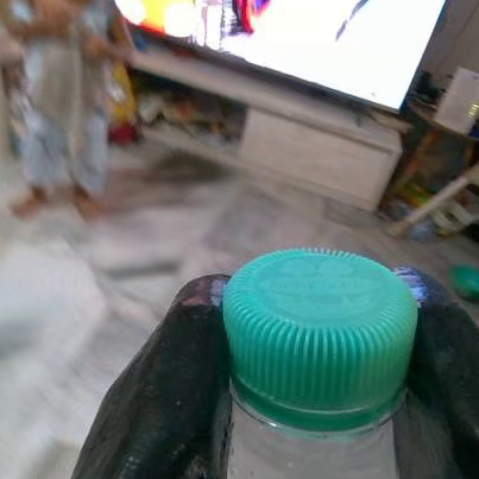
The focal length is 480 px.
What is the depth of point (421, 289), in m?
0.079
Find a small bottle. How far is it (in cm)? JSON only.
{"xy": [321, 320], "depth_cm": 6.7}
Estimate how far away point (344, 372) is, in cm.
6.4
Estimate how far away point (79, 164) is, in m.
1.329
